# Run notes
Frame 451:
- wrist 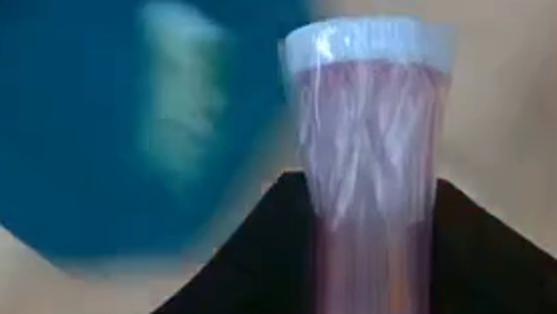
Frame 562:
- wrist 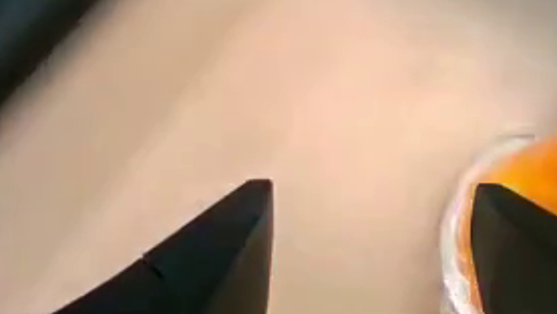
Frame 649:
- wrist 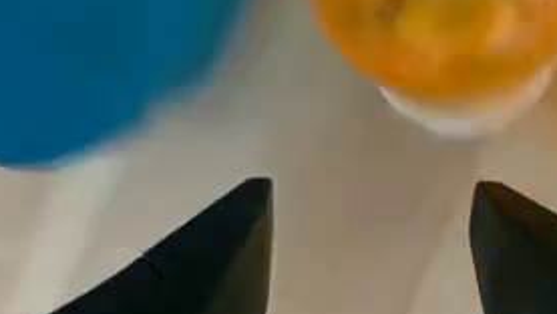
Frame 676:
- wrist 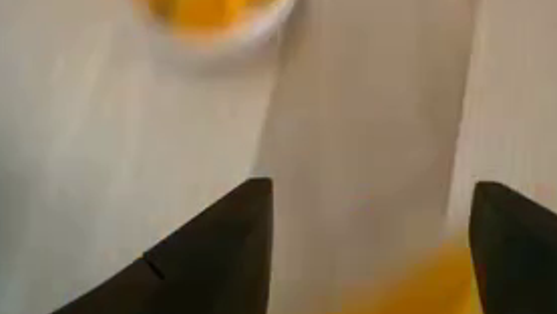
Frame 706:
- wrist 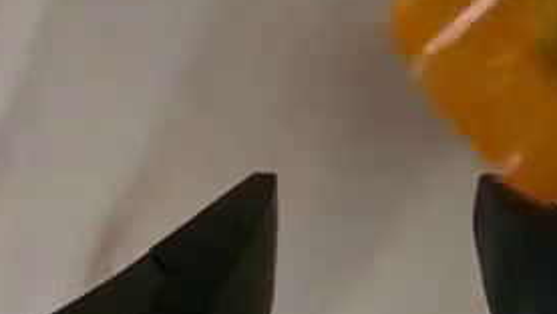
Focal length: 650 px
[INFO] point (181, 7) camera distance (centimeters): 12.5
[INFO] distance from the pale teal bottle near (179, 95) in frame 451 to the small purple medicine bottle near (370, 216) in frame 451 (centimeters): 18.1
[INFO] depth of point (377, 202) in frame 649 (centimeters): 15.8
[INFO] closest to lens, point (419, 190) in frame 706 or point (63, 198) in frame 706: point (419, 190) in frame 706
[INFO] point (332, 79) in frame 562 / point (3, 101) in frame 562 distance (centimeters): 7.5
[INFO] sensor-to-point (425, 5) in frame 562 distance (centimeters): 15.0
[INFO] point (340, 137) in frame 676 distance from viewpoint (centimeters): 15.6
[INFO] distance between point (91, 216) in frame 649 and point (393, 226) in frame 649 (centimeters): 7.6
